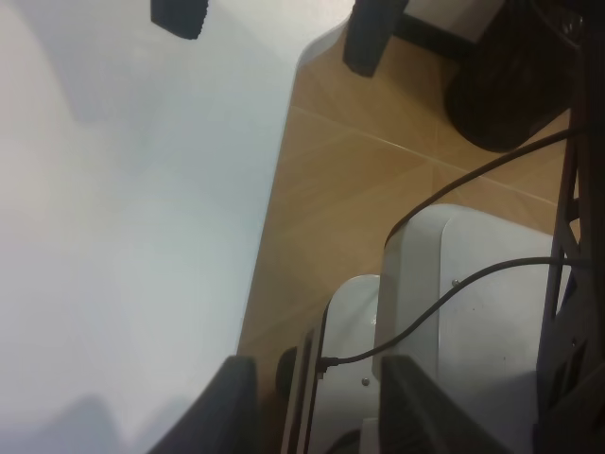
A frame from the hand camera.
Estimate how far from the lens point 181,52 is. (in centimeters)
The range from the camera to point 181,52 is 25.8 cm.

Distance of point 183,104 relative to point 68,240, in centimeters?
From point 68,240 to point 183,104 it is 7.7 cm.

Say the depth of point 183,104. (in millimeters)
Measured from the camera, point 183,104 is 248 mm away.

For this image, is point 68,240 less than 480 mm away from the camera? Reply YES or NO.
YES.

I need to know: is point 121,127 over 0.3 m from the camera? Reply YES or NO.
NO.

